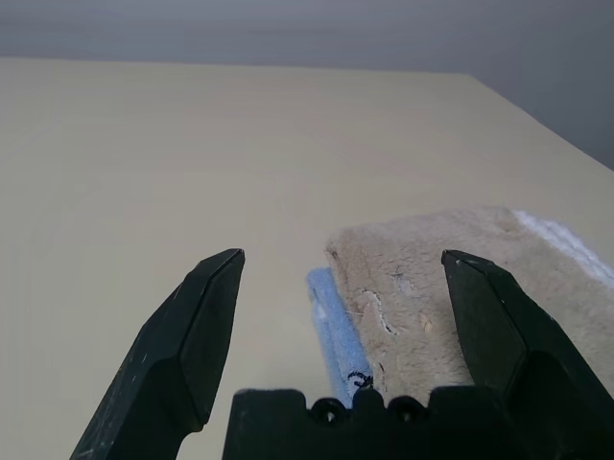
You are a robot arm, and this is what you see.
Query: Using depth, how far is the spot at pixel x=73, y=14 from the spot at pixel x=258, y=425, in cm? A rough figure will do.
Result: 98
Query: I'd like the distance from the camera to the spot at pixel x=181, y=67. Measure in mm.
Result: 807
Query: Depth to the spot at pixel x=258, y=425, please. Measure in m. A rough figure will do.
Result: 0.06
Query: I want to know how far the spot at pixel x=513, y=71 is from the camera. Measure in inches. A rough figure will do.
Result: 32
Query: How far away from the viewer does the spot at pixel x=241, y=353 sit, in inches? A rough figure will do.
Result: 8
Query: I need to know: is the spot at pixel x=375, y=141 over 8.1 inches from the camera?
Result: yes
